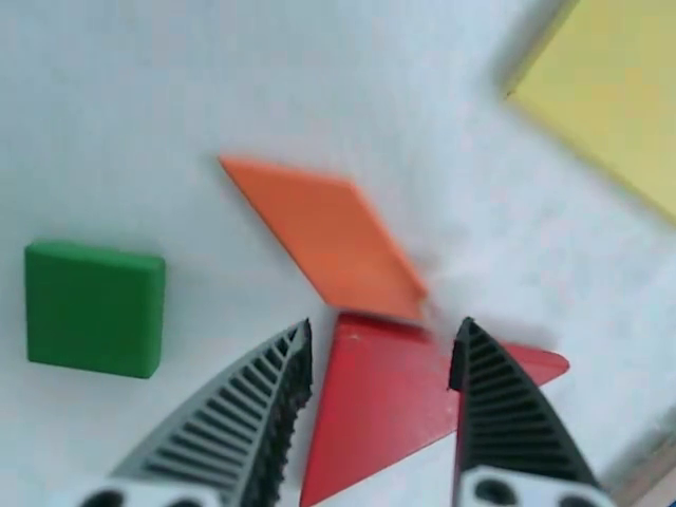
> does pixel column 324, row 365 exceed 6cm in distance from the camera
yes
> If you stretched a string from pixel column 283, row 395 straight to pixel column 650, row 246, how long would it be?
11.2cm
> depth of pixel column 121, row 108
12.8cm
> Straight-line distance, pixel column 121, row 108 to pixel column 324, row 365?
9.3cm
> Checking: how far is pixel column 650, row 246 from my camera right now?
13.7cm
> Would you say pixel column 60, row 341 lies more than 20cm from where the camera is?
no
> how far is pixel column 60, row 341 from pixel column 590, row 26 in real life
16.2cm
